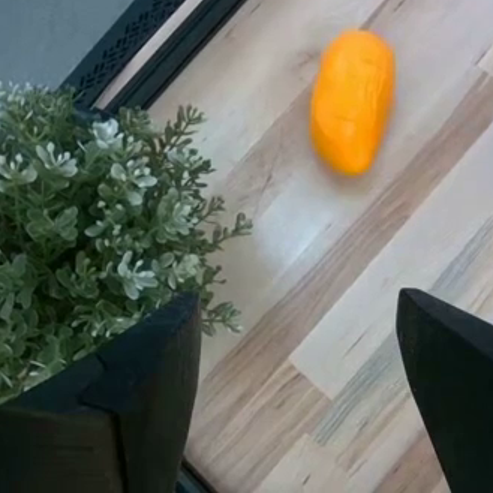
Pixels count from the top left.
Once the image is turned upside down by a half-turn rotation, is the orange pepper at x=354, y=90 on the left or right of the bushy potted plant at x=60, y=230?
Left.

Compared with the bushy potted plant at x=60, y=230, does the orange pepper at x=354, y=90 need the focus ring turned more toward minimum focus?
No.

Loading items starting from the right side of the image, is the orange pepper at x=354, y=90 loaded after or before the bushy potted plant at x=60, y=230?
Before.

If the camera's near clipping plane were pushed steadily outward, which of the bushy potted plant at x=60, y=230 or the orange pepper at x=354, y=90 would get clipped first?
The bushy potted plant.

